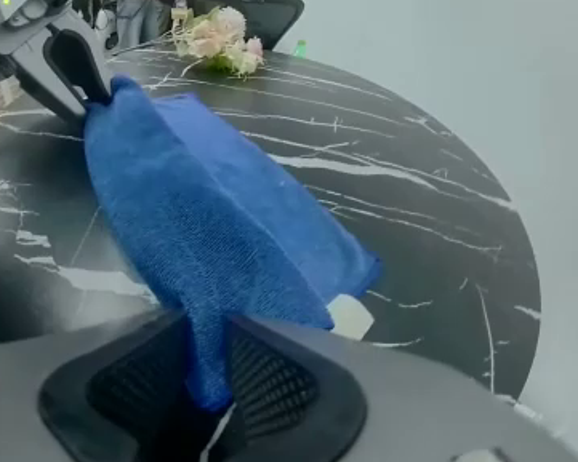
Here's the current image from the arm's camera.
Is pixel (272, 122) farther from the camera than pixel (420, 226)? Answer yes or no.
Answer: yes
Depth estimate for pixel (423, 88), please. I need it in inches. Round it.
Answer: 29 in
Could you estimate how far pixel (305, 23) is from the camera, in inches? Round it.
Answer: 45 in
